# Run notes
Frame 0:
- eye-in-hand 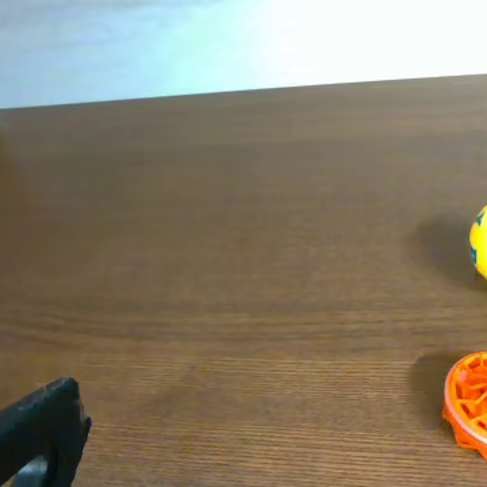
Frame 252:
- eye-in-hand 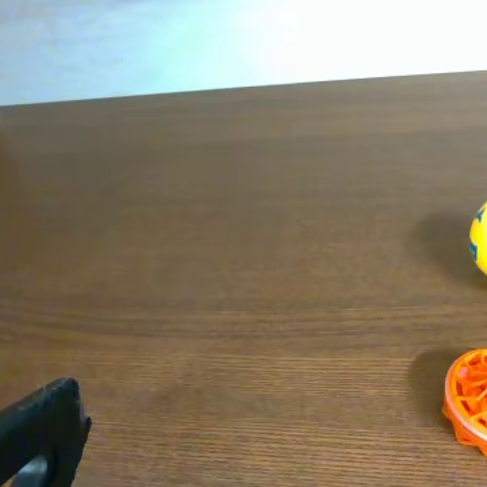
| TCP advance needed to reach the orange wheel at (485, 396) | 3.5in |
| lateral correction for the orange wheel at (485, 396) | right |
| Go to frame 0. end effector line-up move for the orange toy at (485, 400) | right by 3.6in; down by 3.6in |
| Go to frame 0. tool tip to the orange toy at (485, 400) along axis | 3.5in |
